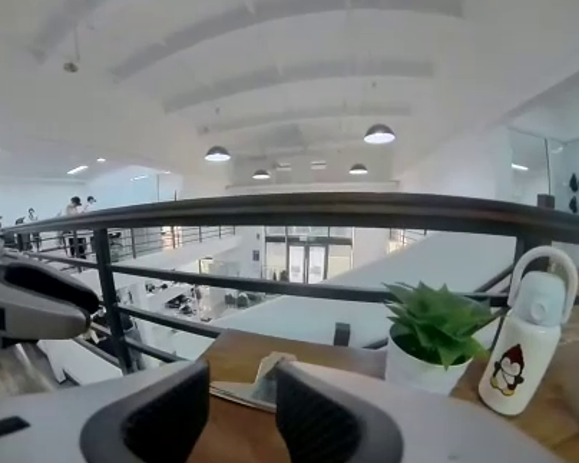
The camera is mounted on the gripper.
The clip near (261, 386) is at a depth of 0.25 m.
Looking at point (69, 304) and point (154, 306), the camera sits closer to point (69, 304).
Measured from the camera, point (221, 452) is 0.16 m away.
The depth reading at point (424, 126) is 4.34 m.
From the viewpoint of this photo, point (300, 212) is 0.51 m away.
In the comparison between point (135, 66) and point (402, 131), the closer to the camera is point (135, 66).
